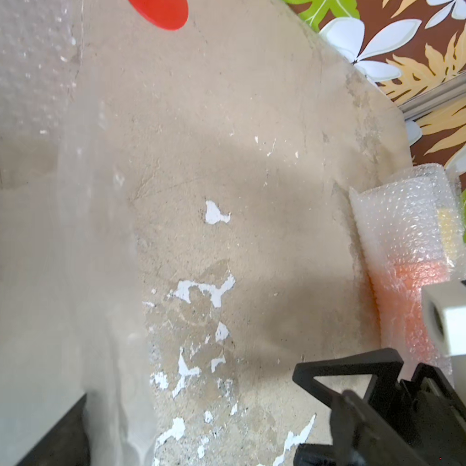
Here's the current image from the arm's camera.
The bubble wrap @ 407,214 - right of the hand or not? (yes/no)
yes
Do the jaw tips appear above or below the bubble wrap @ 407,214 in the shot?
below
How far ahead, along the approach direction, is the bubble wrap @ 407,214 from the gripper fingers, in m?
0.296 m
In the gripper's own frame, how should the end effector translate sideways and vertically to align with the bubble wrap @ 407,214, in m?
right: 0.237 m / down: 0.066 m
